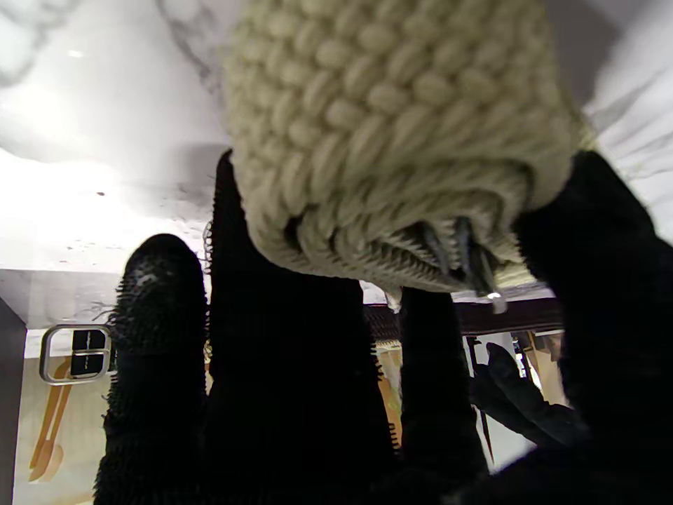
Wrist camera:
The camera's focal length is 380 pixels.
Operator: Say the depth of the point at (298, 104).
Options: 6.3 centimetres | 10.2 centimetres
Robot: 6.3 centimetres
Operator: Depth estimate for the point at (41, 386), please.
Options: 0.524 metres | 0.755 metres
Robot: 0.524 metres
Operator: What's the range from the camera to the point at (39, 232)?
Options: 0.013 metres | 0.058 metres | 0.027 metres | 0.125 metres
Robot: 0.125 metres
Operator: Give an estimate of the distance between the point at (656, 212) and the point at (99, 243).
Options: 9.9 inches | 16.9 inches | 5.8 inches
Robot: 9.9 inches
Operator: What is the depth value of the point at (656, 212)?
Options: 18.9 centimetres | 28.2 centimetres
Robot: 18.9 centimetres
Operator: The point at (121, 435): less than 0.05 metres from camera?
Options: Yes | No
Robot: No
